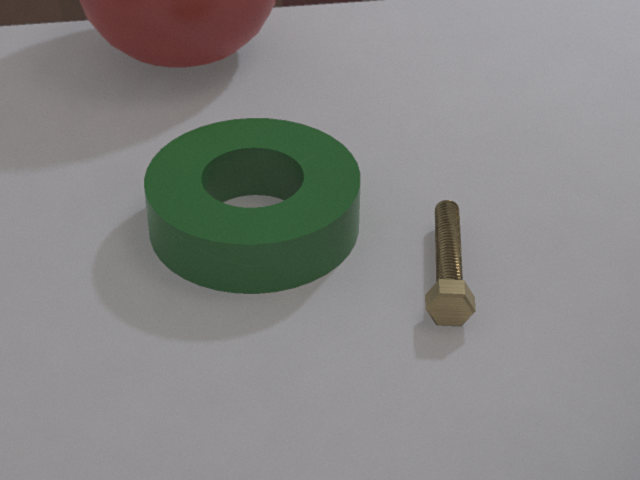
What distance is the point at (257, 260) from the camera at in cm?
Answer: 33.7
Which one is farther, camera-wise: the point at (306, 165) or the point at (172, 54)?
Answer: point at (172, 54)
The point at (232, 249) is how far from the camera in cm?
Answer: 33.4
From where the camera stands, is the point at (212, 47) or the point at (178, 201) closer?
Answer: point at (178, 201)
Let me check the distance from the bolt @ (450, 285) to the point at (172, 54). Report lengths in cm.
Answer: 15.2
